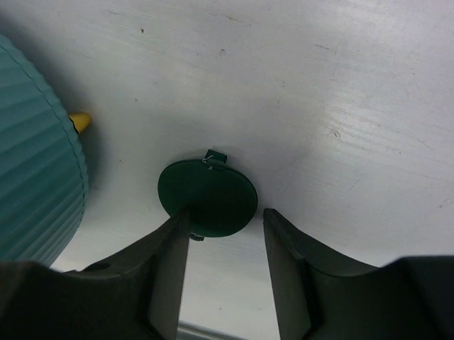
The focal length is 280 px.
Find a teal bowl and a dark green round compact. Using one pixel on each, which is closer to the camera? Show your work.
Teal bowl: at (43, 168), depth ≈ 10.2 cm
Dark green round compact: at (218, 195), depth ≈ 14.2 cm
Depths: 10.2 < 14.2
Closer to the camera: teal bowl
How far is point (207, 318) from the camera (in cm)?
21.0
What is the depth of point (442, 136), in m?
0.115
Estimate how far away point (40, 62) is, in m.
0.126
